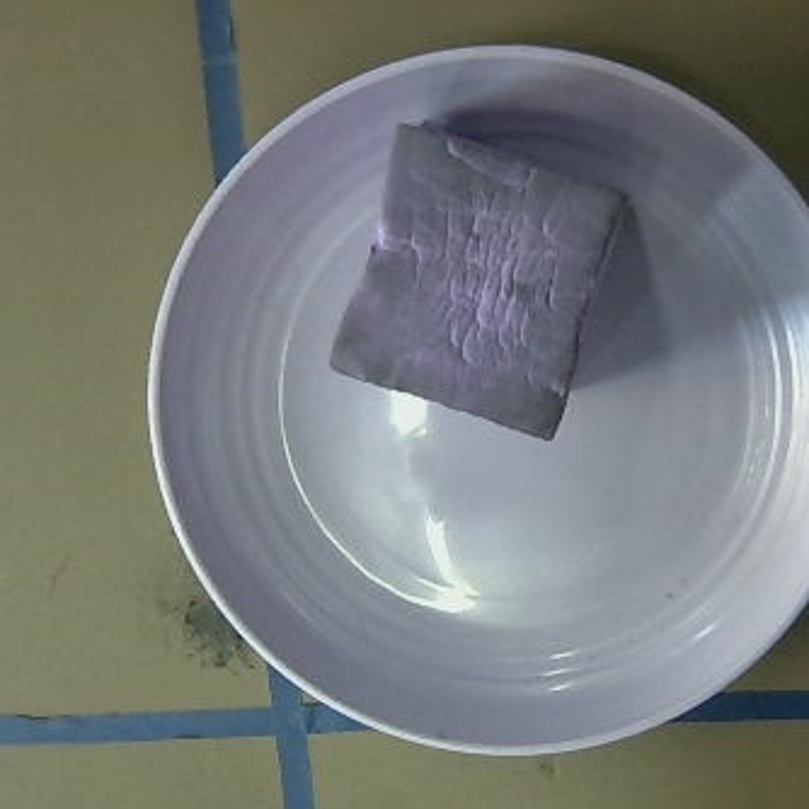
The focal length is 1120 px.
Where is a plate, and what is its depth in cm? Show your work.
Position in the image: (478, 587)
Edge pixels: (507, 47), (507, 752)
Size in the image = 752 - 47 = 705 px
Actual size ≈ 19.9 cm
Depth = focal length * actual size / size in the image = 1120 * 19.9 / 705 = 31.6 cm
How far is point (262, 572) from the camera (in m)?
0.334
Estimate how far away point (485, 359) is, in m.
0.269
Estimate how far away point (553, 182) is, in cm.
26.0
